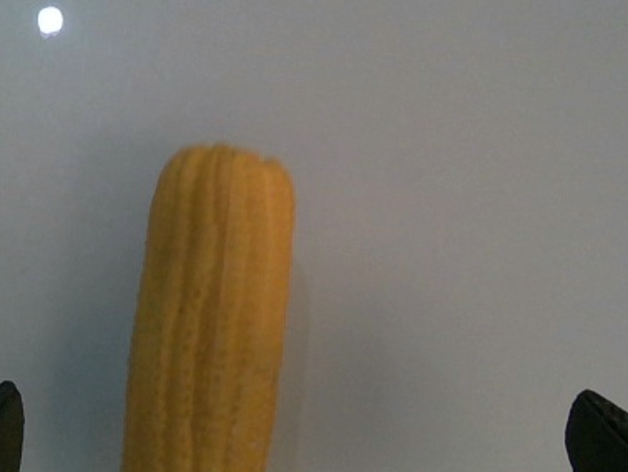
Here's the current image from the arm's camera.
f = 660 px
1. Depth estimate for the spot at [309, 401], please. Use cm. Reply in plain English.
It's about 24.5 cm away.
2. Estimate how far from the lens the spot at [62, 311] is. Use cm. Reply in plain English.
About 23.7 cm from the camera.
3. how far away is the spot at [489, 331] from the camera in this shot
Use cm. Reply in plain English.
Estimated at 26.9 cm.
4. Identify the one closer to the camera: the spot at [147, 288] or the spot at [60, 128]. Reply in plain English.
The spot at [147, 288] is nearer the lens.
5. In this image, which is closer: the spot at [245, 373] or the spot at [381, 17]? Reply in plain English.
The spot at [245, 373] is nearer.
6. Could you tell me how far apart the spot at [60, 128] and the spot at [62, 311] really are (cm)? Reply in plain English.
Around 7.6 cm.
